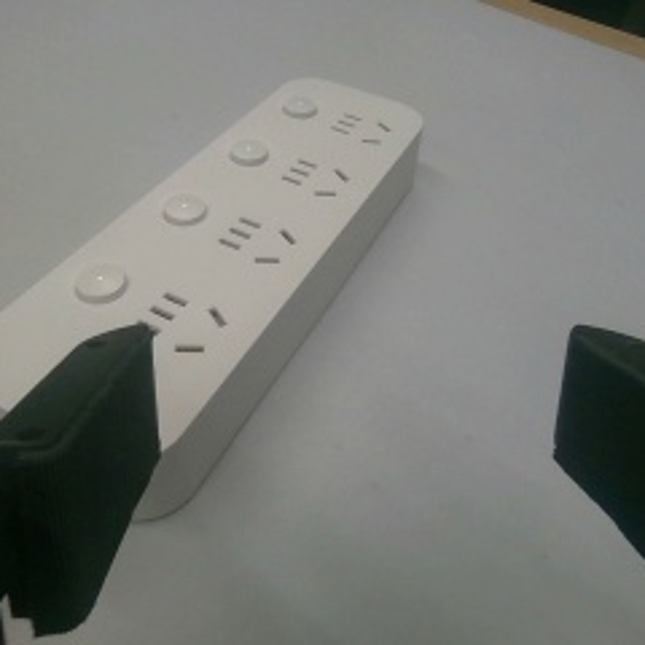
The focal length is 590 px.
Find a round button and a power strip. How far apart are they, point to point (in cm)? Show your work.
Round button: pixel (100, 283), depth ≈ 17.0 cm
Power strip: pixel (219, 264), depth ≈ 18.2 cm
Offset across the image ≈ 3.4 cm
Depth offset = 18.2 - 17.0 = 1.2 cm
Straight-line distance = √(offset across the image² + depth offset²) = √(3.4² + 1.2²) = 3.6 cm
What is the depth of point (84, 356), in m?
0.09
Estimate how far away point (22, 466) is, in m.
0.06
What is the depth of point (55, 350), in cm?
15.6
